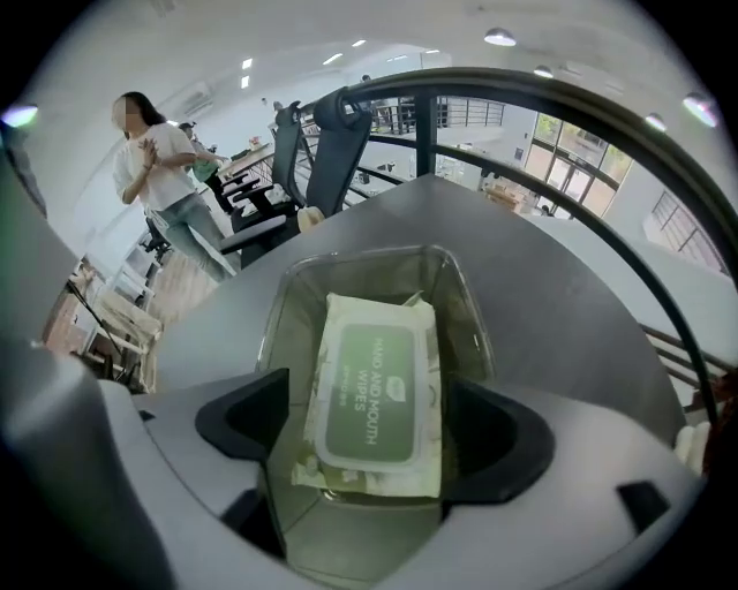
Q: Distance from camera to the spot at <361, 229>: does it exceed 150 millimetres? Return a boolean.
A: true
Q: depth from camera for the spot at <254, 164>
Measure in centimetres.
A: 124.7 centimetres
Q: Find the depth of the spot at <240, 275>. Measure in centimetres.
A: 29.7 centimetres
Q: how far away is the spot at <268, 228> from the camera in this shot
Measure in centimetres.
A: 48.6 centimetres
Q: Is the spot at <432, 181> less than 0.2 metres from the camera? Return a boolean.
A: false
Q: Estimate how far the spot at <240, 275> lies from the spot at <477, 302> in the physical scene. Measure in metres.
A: 0.401 metres
